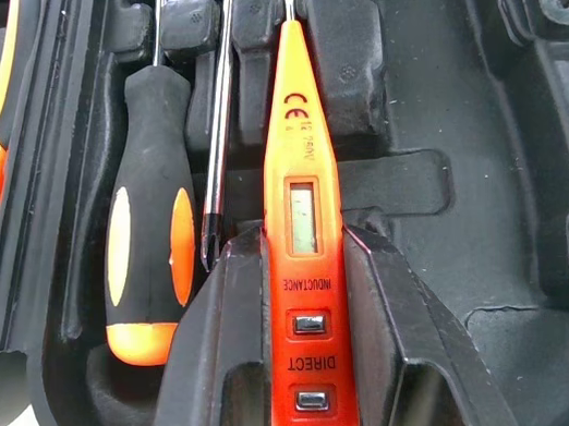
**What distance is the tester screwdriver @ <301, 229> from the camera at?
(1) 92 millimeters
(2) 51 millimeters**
1

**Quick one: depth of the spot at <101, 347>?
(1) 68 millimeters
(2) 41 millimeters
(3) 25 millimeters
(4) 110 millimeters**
4

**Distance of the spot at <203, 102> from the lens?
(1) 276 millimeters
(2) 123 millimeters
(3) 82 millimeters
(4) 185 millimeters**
2

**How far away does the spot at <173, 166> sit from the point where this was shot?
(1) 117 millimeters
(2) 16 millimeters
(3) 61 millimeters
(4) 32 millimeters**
1

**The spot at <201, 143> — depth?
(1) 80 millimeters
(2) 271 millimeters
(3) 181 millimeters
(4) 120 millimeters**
4

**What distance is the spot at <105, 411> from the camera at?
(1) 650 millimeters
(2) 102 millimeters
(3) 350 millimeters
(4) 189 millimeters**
2

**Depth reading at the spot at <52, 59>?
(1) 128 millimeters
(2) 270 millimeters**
1

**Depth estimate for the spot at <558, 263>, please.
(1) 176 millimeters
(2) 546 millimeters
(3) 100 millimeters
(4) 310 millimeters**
3

